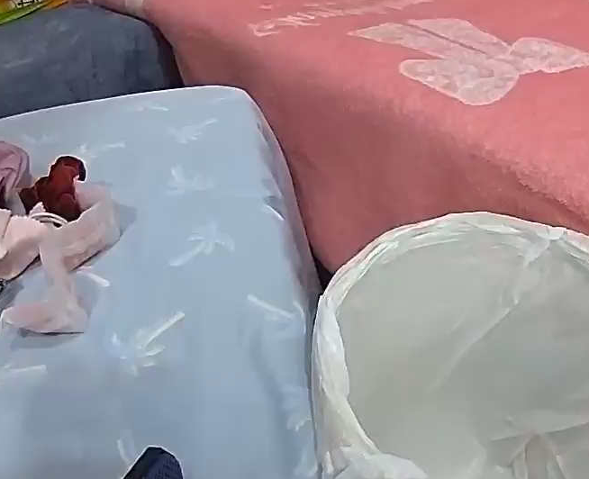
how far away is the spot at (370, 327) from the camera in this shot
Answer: It's 362 millimetres away.
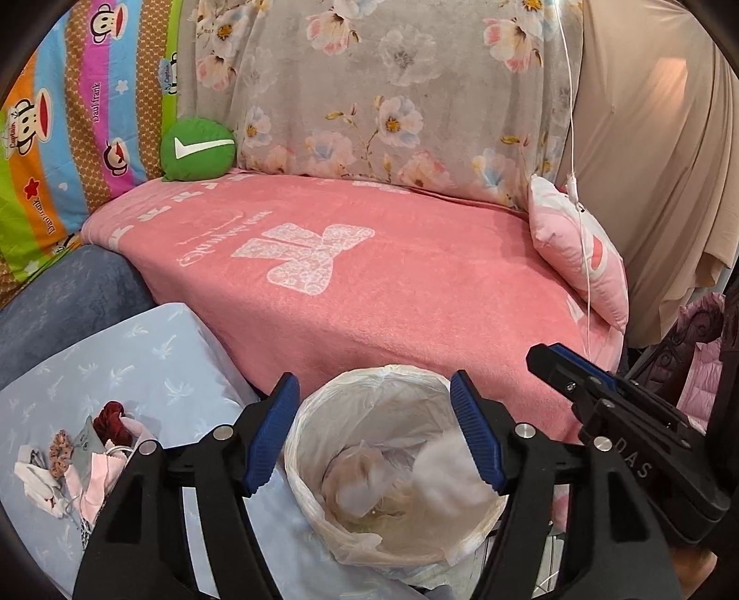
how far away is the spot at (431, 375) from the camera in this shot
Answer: It's 357 millimetres away.
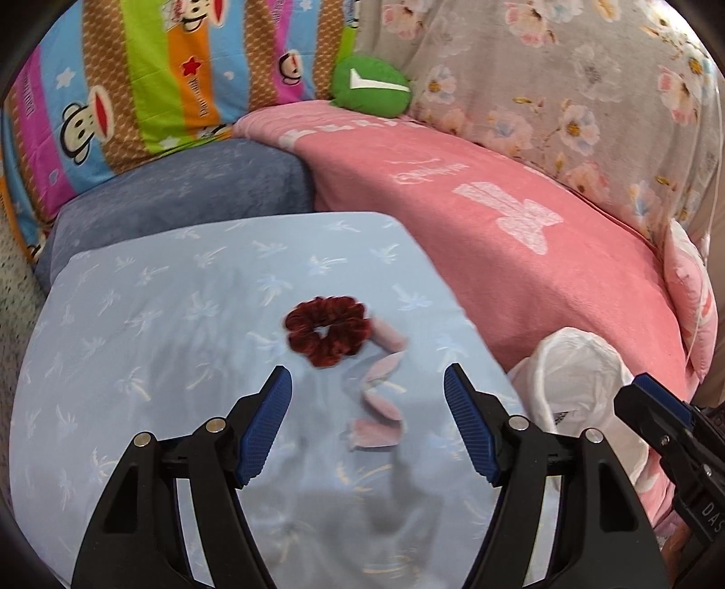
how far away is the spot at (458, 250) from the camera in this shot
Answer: It's 460 millimetres away.
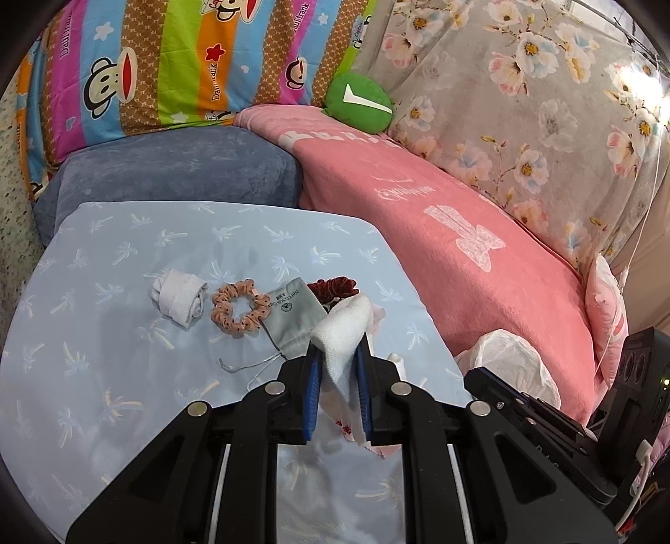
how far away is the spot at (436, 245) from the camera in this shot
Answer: It's 516 millimetres away.
